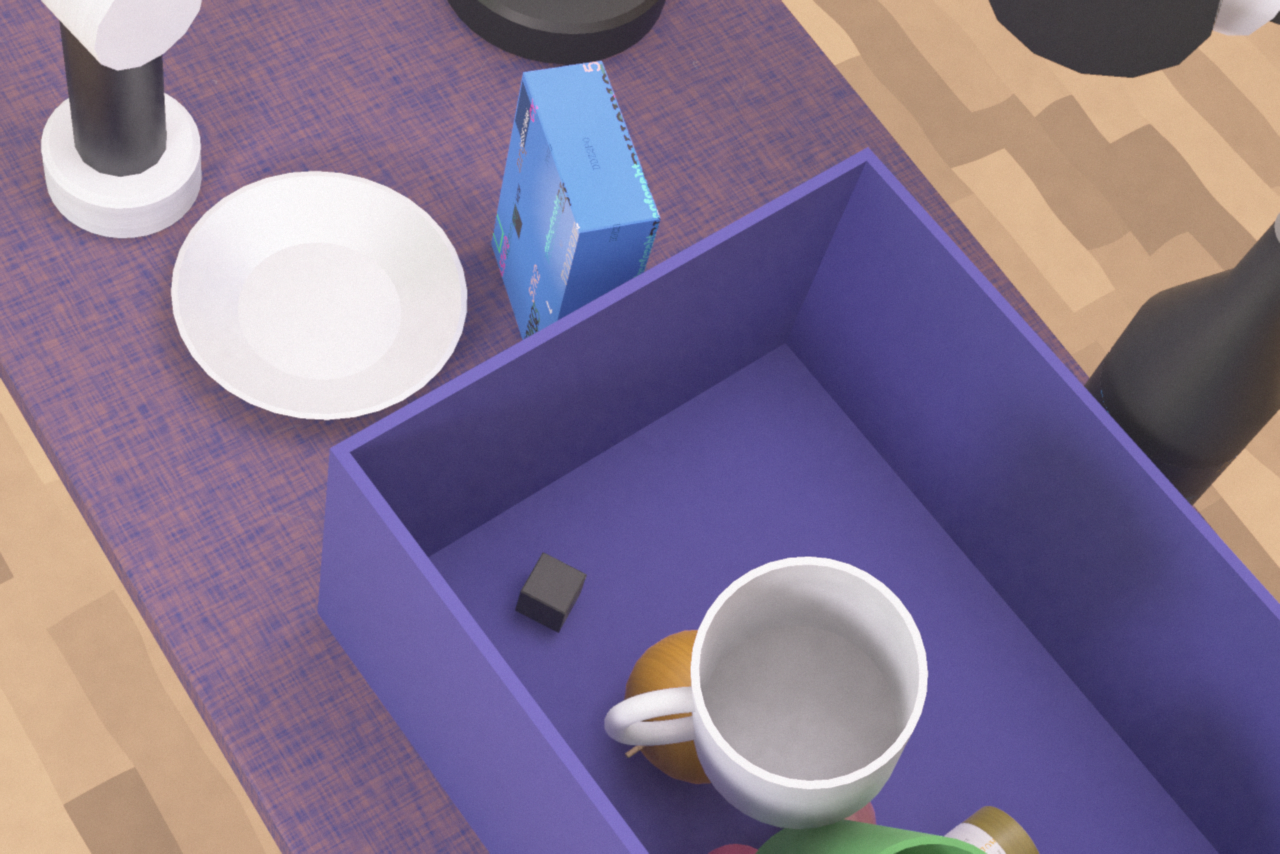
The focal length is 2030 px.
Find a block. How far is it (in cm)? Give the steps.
Location: (550, 592)
Endpoints: (535, 620), (565, 563)
Span in the image = √((565 − 535)² + (620 − 563)²) = 64 px
Actual span ≈ 3.1 cm
Distance from the camera = focal length × actual span / span in the image = 2030 × 3.1 / 64 = 98.3 cm
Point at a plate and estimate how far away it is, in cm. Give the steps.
Location: (319, 295)
Endpoints: (172, 295), (466, 295)
Span in the image = 466 − 172 = 294 px
Actual span ≈ 14.9 cm
Distance from the camera = focal length × actual span / span in the image = 2030 × 14.9 / 294 = 102.9 cm
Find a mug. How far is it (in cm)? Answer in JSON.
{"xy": [794, 693], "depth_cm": 88.4}
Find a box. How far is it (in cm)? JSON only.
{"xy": [570, 198], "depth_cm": 93.7}
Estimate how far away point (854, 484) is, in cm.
105.9
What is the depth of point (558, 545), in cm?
101.4
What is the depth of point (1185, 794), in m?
0.992
